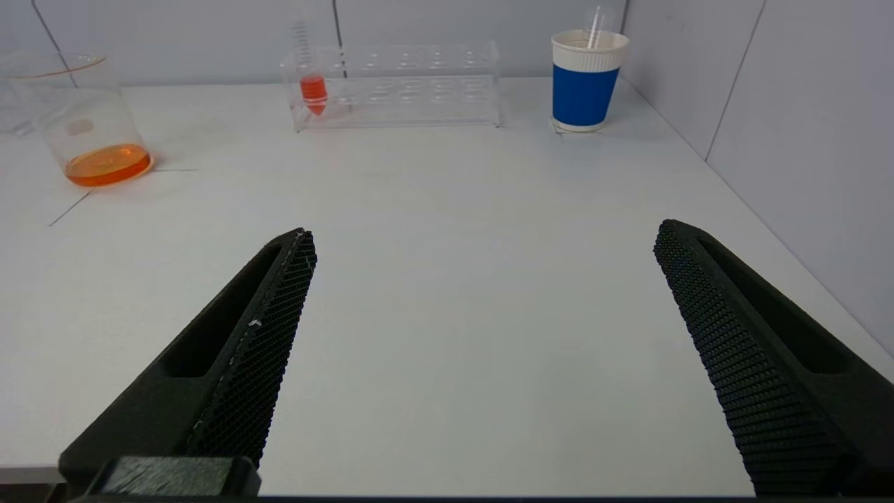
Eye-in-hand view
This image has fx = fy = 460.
Determine the physical width of the blue paper cup seen at column 584, row 67.
=> 0.063 m.
How far is the blue paper cup seen at column 584, row 67 from where the picture was taken?
=> 0.452 m.
